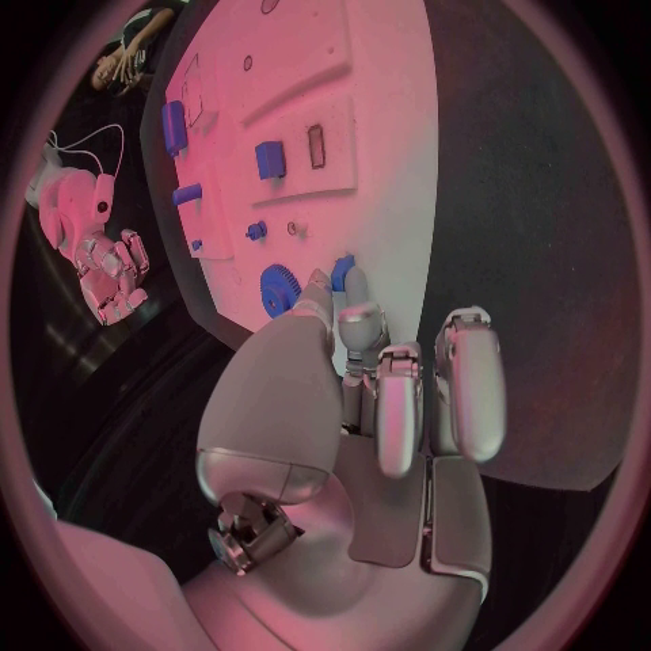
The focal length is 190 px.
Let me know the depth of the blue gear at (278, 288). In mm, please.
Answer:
177 mm
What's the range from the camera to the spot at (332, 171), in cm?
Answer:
10.7 cm
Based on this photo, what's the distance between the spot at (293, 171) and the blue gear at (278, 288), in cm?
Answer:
8.9 cm
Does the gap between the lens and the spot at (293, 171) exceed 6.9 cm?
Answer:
yes
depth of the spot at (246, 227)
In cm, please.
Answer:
17.6 cm
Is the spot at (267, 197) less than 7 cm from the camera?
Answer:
no
